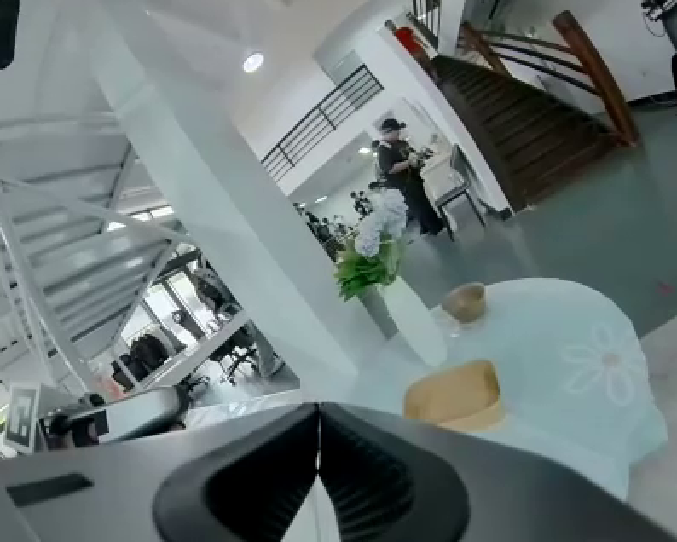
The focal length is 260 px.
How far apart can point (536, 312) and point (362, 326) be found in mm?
494

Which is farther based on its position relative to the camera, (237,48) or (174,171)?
(237,48)

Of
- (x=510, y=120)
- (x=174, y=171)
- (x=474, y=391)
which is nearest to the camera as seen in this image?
(x=474, y=391)

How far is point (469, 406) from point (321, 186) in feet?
17.954

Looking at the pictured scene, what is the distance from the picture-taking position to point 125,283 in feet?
3.041

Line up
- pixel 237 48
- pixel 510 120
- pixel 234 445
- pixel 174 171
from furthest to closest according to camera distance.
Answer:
pixel 237 48
pixel 510 120
pixel 174 171
pixel 234 445

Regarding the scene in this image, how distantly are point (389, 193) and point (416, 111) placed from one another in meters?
2.962

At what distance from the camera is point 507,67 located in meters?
2.606

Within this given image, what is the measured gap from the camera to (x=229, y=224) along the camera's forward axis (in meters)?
0.624

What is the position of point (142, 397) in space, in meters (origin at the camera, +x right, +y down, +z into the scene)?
(-0.151, 0.100, 0.156)

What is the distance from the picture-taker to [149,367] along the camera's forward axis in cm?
330.1

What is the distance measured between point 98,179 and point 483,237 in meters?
2.726

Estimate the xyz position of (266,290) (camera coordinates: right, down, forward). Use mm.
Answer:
(-191, 53, 669)

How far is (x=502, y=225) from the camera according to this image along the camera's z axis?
7.044 ft

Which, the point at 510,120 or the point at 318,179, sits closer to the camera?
the point at 510,120

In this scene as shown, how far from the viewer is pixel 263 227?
646 millimetres

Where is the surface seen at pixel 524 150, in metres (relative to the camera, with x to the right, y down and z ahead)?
(1.863, -1.187, 2.168)

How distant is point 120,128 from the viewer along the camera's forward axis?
0.690 meters

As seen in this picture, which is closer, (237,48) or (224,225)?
(224,225)

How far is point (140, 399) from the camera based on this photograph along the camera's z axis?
155 mm

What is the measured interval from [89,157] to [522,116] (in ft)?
11.824

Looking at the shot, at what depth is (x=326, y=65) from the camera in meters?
4.594

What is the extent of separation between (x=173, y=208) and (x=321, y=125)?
539.8 cm
